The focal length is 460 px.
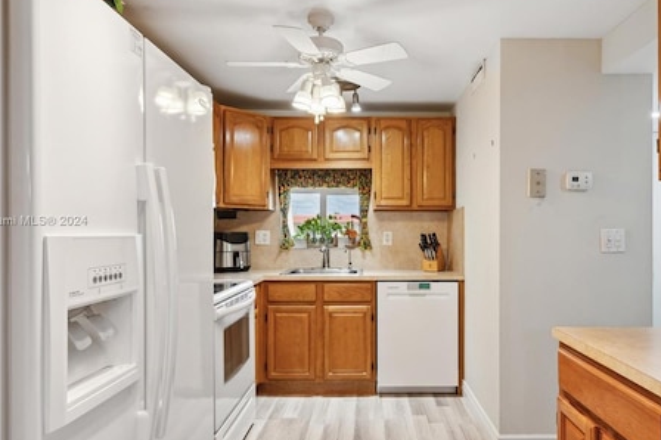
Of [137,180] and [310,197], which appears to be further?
[310,197]

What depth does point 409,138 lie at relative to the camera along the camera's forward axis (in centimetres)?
387

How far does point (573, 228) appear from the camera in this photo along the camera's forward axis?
8.16 ft

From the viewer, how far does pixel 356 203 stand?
4245 millimetres

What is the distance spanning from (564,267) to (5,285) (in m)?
2.48

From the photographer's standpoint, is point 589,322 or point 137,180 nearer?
point 137,180

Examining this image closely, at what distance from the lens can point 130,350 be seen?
49.5 inches

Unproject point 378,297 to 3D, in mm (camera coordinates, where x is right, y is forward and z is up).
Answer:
(381, 3541, -599)

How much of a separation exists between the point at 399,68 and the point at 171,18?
1.42 meters

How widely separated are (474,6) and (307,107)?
100 centimetres

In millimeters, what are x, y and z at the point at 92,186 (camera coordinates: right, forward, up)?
(-544, 1115, 77)

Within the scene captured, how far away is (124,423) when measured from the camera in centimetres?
123

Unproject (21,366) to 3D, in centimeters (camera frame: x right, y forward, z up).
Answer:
(-60, 95, -29)

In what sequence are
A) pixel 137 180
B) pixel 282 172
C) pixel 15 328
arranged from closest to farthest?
pixel 15 328, pixel 137 180, pixel 282 172

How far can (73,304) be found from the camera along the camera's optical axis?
1.03 m

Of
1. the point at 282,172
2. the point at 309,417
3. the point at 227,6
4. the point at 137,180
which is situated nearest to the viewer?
the point at 137,180

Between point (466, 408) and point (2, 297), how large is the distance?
298 cm

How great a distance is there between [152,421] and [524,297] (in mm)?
1971

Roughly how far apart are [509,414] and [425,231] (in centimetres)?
195

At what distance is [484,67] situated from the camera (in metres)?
2.85

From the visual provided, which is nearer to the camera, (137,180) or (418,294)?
(137,180)

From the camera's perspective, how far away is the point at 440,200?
12.6 feet

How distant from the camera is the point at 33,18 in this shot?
3.13 ft
